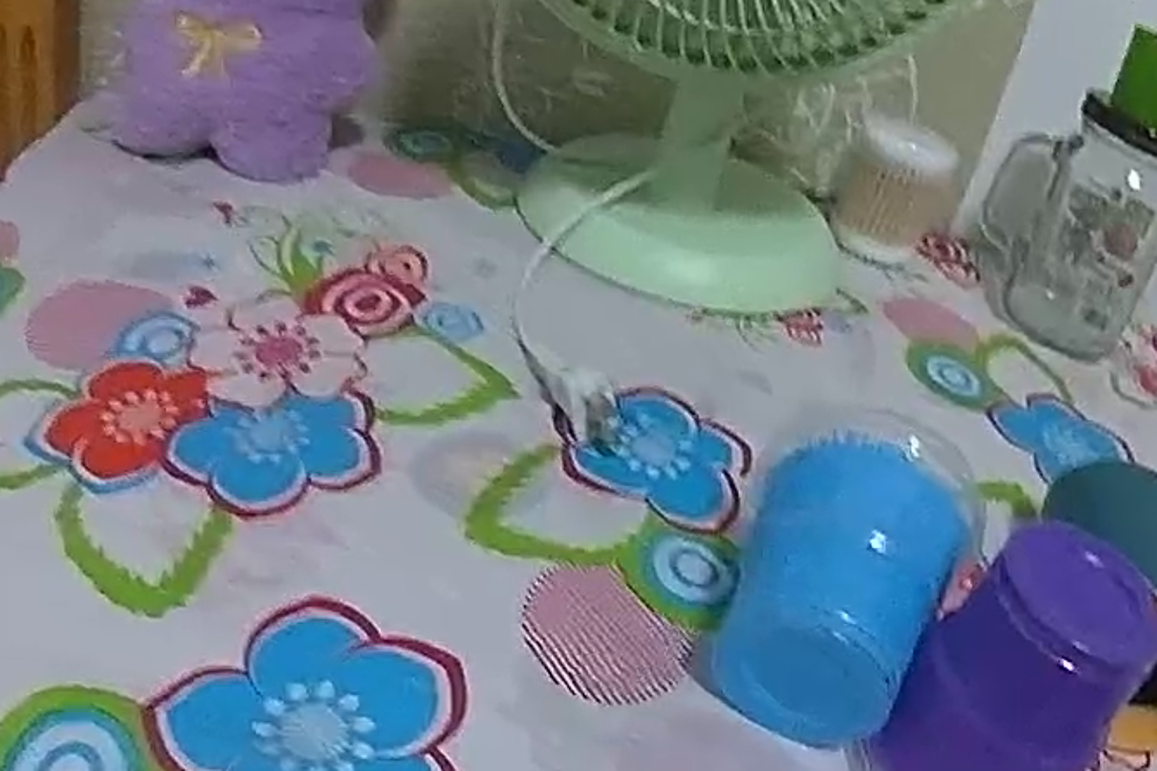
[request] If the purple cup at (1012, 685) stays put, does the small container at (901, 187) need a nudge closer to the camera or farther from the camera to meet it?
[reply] closer
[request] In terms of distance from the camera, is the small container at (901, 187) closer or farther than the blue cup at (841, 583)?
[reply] farther
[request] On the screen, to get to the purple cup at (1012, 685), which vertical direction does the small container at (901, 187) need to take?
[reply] down
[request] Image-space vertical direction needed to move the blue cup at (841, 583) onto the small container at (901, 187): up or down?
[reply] up
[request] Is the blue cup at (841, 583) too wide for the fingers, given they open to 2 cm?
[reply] yes
